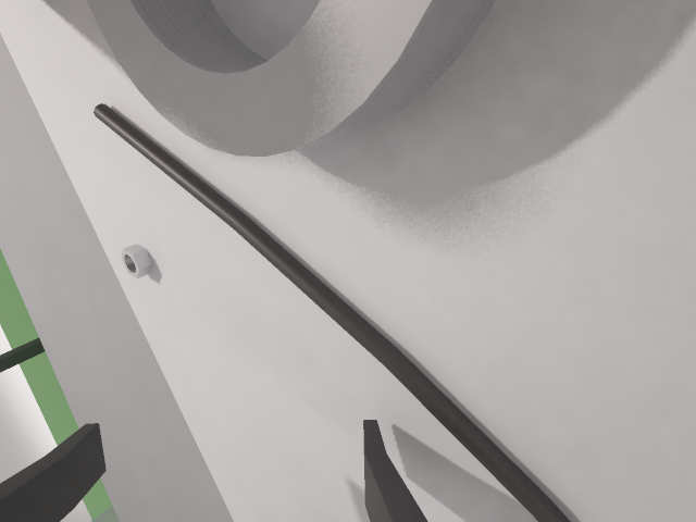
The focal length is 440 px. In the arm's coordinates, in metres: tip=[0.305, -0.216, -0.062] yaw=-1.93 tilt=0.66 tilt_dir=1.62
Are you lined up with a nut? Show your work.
Nut: pixel (139, 260)
Going straight down, the gripper lands at: (300, 387)
Offset right in the picture ≈ -0.088 m
Offset up in the picture ≈ 0.032 m
Picture right, in the arm's axes = (cos(yaw), sin(yaw)) = (cos(-1.93), sin(-1.93)) = (-0.352, -0.936)
Picture up, in the arm's axes = (-sin(yaw), cos(yaw)) = (0.936, -0.352)
Move = offset right × picture right + offset up × picture up = -0.088 × (-0.352, -0.936) + 0.032 × (0.936, -0.352) = (0.061, 0.071) m
Goal = tip + move = (0.305, -0.216) + (0.061, 0.071) = (0.366, -0.145) m
Length of the move = √(0.061² + 0.071²) = 0.094 m
Lined up (within 0.02 m)? 0.094 ≥ 0.02, so no
